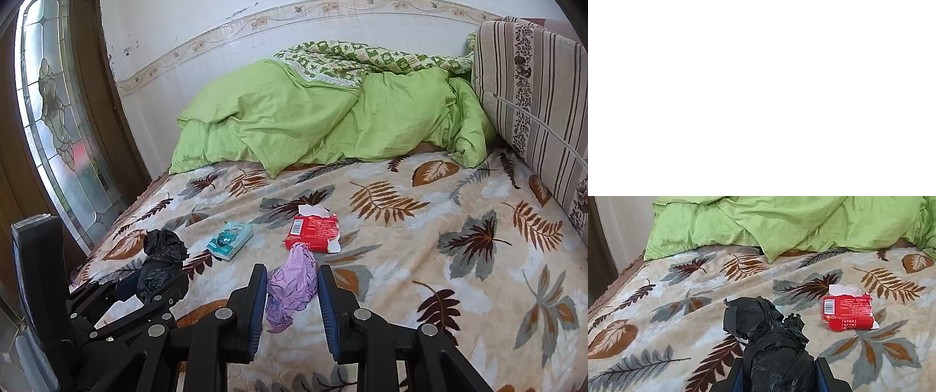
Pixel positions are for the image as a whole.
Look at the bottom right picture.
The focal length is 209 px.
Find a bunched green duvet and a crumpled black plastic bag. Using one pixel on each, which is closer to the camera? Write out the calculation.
Bunched green duvet: at (799, 209), depth ≈ 50.9 cm
Crumpled black plastic bag: at (772, 355), depth ≈ 10.4 cm
Compare the depths: 10.4 < 50.9
Closer: crumpled black plastic bag
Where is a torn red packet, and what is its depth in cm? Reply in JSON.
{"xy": [847, 312], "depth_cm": 33.4}
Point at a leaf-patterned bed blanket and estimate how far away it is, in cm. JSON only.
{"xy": [883, 355], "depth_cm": 26.2}
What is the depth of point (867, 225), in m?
0.550
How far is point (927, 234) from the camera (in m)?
0.557
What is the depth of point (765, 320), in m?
0.117
